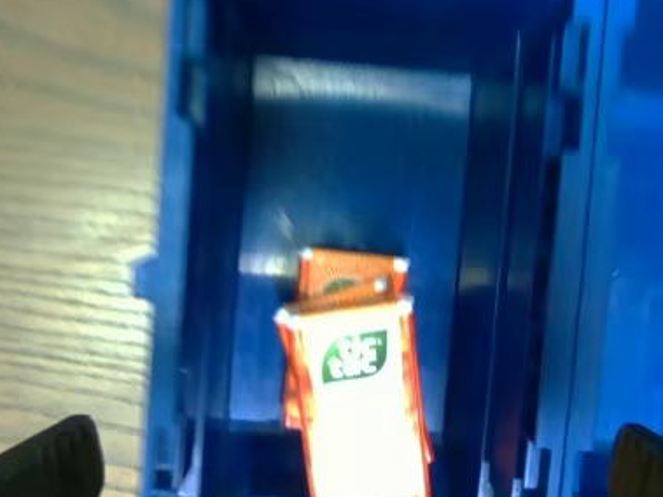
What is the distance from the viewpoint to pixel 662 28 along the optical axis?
15.2 centimetres

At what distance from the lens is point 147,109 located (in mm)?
210

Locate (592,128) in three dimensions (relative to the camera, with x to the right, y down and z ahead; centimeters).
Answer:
(6.1, -2.8, 13.1)

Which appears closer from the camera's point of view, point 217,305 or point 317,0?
point 317,0

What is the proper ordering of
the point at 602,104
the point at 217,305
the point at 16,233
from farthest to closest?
1. the point at 16,233
2. the point at 217,305
3. the point at 602,104

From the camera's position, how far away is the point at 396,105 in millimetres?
211

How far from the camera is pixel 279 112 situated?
0.689 feet

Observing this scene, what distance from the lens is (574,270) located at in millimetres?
131

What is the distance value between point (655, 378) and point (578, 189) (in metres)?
0.125

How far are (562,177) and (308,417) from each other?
0.313 ft

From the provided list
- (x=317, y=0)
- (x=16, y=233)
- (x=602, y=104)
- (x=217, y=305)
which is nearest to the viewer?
(x=602, y=104)

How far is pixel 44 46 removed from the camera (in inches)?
8.21

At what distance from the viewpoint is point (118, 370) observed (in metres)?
0.212

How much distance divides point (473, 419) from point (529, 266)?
0.062 metres

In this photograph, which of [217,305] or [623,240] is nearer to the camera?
[217,305]

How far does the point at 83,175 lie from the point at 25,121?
0.029 meters

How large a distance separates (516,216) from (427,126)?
6.9cm

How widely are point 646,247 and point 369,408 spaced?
12.9 centimetres

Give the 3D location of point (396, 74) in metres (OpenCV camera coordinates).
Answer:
(0.024, -0.065, 0.210)

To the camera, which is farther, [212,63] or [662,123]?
[662,123]

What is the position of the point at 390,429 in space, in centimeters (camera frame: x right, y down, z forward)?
(1.8, 5.4, 16.7)

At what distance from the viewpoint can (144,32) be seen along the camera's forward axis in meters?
0.209

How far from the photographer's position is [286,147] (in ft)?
0.691
